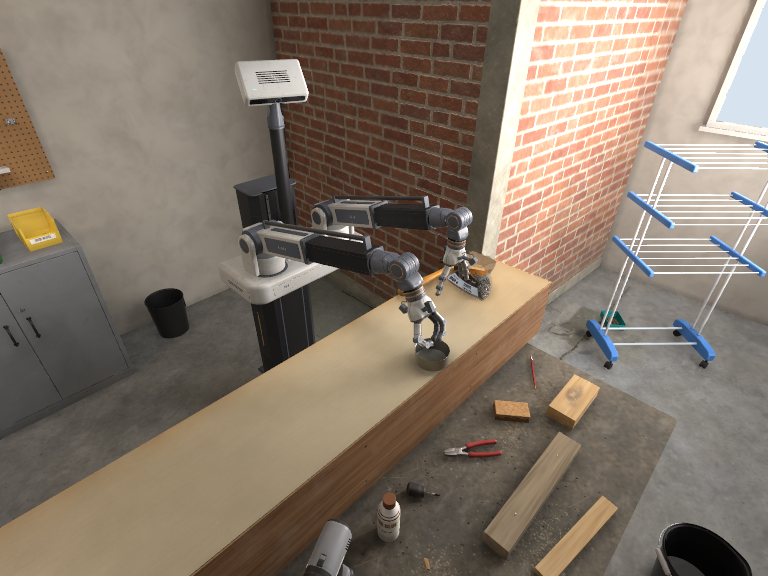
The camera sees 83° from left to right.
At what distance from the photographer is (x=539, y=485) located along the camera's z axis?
1.177m

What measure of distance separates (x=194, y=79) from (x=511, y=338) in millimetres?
2467

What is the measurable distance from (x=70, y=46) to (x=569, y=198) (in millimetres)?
2927

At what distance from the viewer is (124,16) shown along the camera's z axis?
2.299m

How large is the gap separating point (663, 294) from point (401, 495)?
319.9 centimetres

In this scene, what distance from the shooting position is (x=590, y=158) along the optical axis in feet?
8.990

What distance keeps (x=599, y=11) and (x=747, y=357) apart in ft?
7.821

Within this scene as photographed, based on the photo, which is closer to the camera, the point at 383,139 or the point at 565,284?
the point at 383,139

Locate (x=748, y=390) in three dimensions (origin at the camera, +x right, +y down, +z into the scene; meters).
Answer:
(2.208, 0.621, 2.606)

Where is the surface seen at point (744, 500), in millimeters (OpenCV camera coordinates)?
(1698, 1001, 2027)

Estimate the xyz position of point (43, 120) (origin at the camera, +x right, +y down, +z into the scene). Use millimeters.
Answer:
(-1761, -866, 2226)

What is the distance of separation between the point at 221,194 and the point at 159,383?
4.461 feet

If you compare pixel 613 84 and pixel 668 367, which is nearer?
pixel 613 84

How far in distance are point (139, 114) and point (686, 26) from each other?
11.398 feet

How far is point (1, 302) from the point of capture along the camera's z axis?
202.4cm

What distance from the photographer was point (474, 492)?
3.946 ft

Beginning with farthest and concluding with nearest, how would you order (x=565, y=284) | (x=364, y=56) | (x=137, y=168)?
(x=565, y=284) → (x=137, y=168) → (x=364, y=56)

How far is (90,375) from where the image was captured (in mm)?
2467

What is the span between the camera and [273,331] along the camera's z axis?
81.34 inches

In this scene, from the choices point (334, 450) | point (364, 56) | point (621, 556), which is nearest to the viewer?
point (334, 450)

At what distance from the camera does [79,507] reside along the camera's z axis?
35.53 inches

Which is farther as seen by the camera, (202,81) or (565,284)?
(565,284)

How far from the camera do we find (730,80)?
8.909 ft
